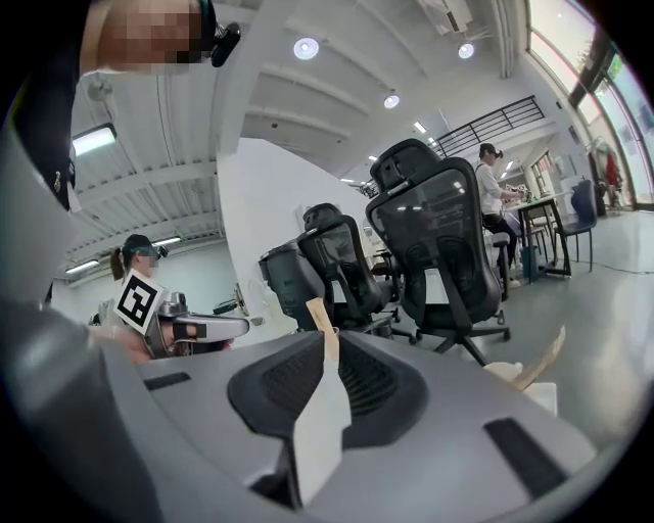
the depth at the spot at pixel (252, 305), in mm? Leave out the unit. 1480
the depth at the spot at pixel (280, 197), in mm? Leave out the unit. 2734
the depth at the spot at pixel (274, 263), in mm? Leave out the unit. 1395
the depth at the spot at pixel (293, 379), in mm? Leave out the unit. 77
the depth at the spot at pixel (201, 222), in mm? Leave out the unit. 2898
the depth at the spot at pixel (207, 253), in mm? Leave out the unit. 3586
